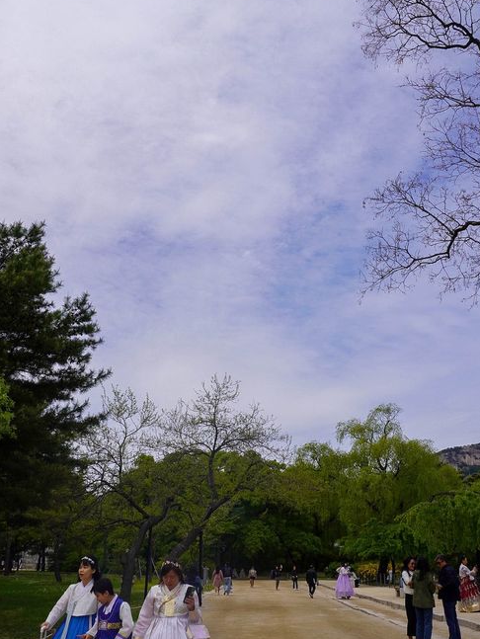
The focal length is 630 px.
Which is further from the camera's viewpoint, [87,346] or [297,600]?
[297,600]

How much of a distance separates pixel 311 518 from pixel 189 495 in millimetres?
41232

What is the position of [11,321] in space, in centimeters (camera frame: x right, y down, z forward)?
(-692, 9, 1911)

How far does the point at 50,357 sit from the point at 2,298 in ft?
9.08

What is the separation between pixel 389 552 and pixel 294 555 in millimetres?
25806

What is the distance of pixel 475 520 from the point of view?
30058mm

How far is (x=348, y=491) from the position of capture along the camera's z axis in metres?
49.1

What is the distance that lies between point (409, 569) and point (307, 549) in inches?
1946

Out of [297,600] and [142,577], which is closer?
[297,600]

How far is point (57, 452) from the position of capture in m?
22.7

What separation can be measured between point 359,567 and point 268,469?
1319 inches

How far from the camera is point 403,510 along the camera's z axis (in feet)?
156

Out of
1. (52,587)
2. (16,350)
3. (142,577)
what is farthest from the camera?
(142,577)

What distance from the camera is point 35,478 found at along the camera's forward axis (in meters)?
20.2

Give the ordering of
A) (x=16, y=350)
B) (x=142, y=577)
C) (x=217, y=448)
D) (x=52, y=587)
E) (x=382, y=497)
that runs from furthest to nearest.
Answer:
1. (x=142, y=577)
2. (x=382, y=497)
3. (x=52, y=587)
4. (x=217, y=448)
5. (x=16, y=350)

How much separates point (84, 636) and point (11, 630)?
37.8ft

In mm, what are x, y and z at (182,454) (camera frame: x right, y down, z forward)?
(-2436, 5732, 26166)

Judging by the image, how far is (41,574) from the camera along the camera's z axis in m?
66.7

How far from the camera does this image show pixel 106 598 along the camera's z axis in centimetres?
634

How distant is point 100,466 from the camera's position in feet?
81.5

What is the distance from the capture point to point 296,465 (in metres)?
55.0

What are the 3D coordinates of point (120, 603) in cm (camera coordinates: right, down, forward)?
(-125, 298, 640)

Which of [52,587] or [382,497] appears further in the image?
[382,497]
